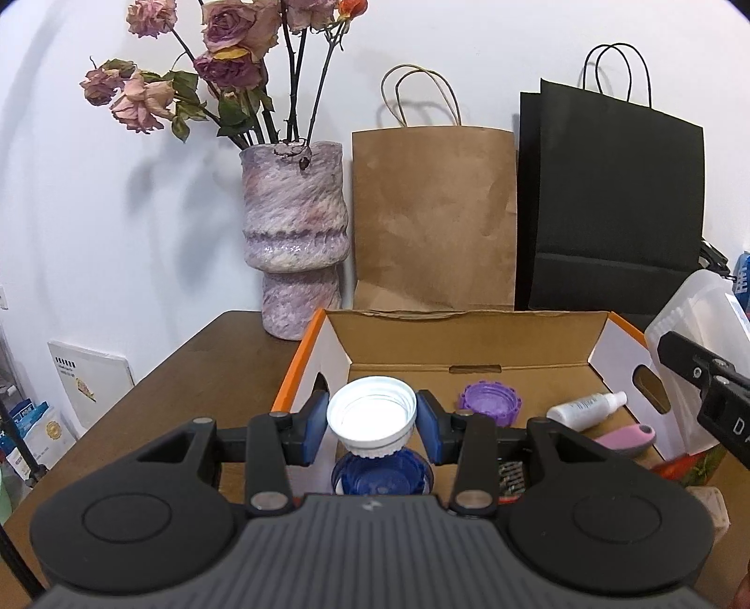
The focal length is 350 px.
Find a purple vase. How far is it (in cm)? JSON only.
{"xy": [295, 210], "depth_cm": 36.5}
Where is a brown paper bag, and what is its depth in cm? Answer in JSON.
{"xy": [433, 191], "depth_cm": 39.6}
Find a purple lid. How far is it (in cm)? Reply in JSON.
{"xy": [491, 398], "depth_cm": 28.6}
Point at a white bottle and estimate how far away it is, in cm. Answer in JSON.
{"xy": [584, 413], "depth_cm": 24.8}
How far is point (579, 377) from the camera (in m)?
0.341
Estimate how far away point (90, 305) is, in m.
0.641
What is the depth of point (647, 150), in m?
0.285
